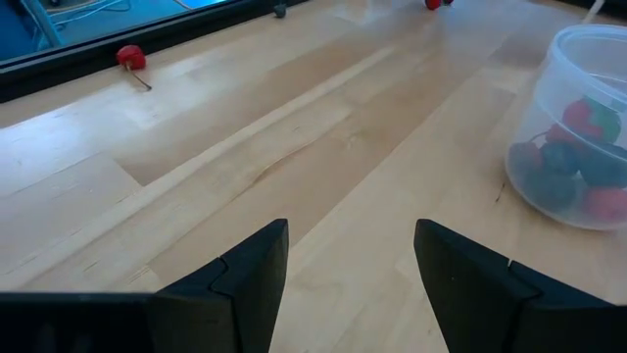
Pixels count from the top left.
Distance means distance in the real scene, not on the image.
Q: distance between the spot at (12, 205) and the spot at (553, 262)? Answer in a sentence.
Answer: The direct distance between the spot at (12, 205) and the spot at (553, 262) works out to 31.1 cm.
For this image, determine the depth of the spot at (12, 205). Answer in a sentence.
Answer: As far as I can tell, the spot at (12, 205) is 17.5 cm from the camera.
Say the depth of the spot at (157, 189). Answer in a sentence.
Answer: The camera is separated from the spot at (157, 189) by 19.3 cm.
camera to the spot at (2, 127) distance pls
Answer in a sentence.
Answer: From the viewpoint of this photo, the spot at (2, 127) is 21.8 cm away.
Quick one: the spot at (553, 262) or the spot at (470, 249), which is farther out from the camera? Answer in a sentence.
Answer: Comparing the spot at (553, 262) and the spot at (470, 249), the more distant object is the spot at (553, 262).
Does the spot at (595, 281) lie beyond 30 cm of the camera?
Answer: Nope
